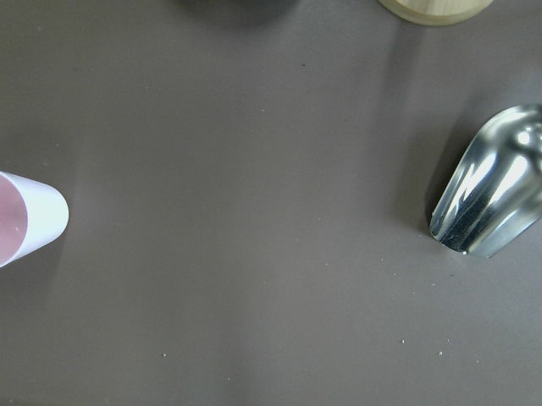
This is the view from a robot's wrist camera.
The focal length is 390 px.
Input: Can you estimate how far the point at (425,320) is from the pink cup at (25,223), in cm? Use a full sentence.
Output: distance from the pink cup at (25,223) to the point at (425,320) is roughly 36 centimeters
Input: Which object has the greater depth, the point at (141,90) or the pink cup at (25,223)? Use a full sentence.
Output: Ranking the point at (141,90) and the pink cup at (25,223) by depth, the farther comes out as the point at (141,90).
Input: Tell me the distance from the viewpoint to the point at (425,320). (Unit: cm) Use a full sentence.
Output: The image puts the point at (425,320) at a depth of 38 centimeters.
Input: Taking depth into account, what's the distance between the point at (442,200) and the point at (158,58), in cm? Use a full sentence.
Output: distance from the point at (442,200) to the point at (158,58) is roughly 29 centimeters
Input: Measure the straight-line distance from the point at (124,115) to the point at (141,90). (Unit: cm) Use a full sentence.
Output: Measured in 3D, the distance from the point at (124,115) to the point at (141,90) is 3 centimeters.
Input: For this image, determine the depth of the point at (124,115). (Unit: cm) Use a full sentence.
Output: The distance between the lens and the point at (124,115) is 36 centimeters.
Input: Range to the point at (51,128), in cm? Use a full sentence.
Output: The range from the camera to the point at (51,128) is 36 centimeters.
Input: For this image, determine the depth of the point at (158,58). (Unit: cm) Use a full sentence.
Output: As far as I can tell, the point at (158,58) is 36 centimeters from the camera.
